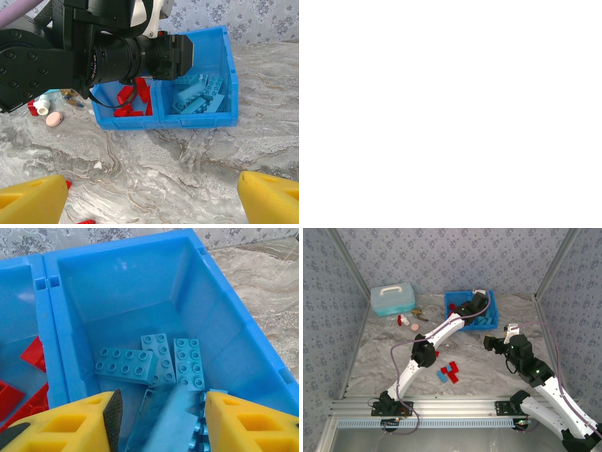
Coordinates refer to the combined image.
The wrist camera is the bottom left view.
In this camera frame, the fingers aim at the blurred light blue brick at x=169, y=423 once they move down.
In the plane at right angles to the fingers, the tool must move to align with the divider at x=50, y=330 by 3 in left and 0 in up.
